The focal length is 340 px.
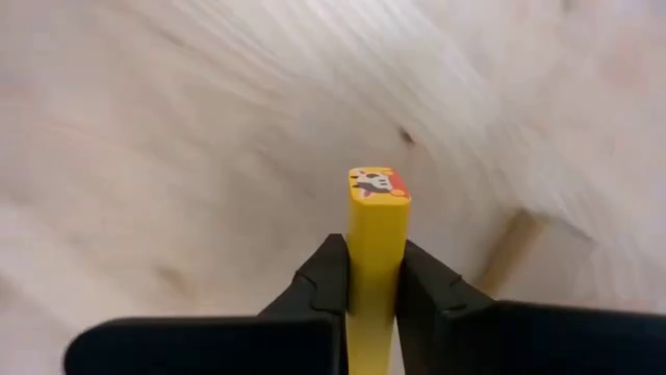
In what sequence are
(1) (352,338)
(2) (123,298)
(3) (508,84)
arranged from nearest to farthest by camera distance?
1. (1) (352,338)
2. (3) (508,84)
3. (2) (123,298)

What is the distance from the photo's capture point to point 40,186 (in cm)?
16.3

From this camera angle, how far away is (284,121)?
0.137 m

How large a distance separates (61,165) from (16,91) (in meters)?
0.036

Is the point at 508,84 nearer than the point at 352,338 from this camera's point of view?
No

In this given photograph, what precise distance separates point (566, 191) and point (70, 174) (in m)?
0.217

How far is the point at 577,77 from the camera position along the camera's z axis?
0.388 ft

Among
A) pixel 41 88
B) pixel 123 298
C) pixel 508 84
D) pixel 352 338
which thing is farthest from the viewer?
pixel 123 298

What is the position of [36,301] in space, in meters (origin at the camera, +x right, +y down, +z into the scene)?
(-0.163, 0.061, 0.184)

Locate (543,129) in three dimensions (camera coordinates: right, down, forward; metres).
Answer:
(0.078, -0.022, 0.124)

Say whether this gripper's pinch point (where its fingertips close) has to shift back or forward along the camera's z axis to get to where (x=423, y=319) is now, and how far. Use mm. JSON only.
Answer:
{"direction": "back", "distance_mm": 37}

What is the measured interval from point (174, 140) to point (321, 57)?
73mm

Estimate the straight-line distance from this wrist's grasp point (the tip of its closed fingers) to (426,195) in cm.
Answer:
4.2

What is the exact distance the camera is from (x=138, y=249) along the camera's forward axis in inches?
6.48

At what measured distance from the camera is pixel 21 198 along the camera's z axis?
0.166 meters

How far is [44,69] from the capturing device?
0.145 meters

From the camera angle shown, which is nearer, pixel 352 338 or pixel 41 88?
pixel 352 338

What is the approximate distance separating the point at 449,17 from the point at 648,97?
75 millimetres

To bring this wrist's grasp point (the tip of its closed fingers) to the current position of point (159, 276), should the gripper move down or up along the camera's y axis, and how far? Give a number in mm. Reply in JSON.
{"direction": "down", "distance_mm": 25}

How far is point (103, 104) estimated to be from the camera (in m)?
0.146

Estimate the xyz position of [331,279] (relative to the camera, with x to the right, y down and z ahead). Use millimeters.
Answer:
(-1, 19, 73)

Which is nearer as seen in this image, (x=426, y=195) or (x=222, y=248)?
(x=426, y=195)

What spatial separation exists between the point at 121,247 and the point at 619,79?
22.1cm

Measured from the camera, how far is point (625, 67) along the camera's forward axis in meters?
0.115

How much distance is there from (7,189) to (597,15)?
10.31 inches

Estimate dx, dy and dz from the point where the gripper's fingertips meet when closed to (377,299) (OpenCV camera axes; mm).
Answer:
(1, 10, -21)

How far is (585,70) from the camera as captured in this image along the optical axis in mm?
117
